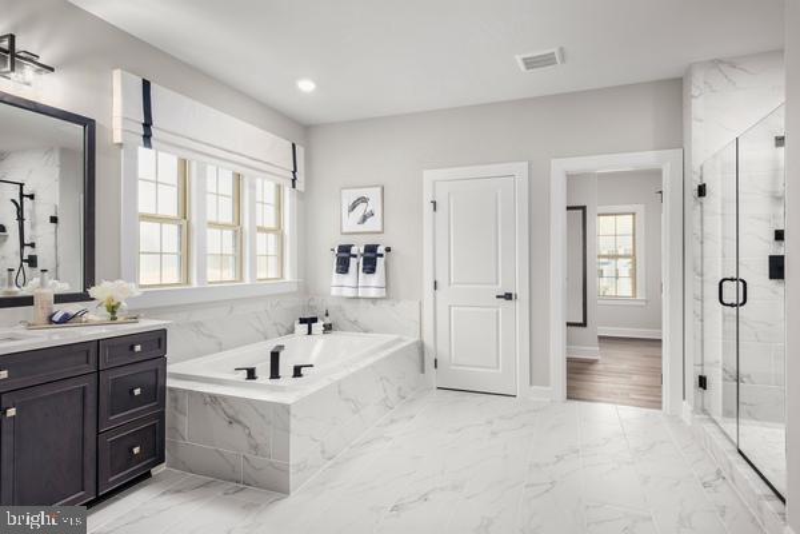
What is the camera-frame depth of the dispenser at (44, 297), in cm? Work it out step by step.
Edge pixels: (43, 268), (43, 325)
Actual span across the view ≈ 29.4 cm
Span in the image = 325 − 268 = 57 px
Focal length ≈ 420 px
Distance from the camera = focal length × actual span / span in the image = 420 × 29.4 / 57 = 216.6 cm
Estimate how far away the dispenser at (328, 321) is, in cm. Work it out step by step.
Edge pixels: (327, 308), (328, 333)
Actual span across the view ≈ 25.7 cm
Span in the image = √((328 − 327)² + (333 − 308)²) = 25 px
Distance from the camera = focal length × actual span / span in the image = 420 × 25.7 / 25 = 431.8 cm
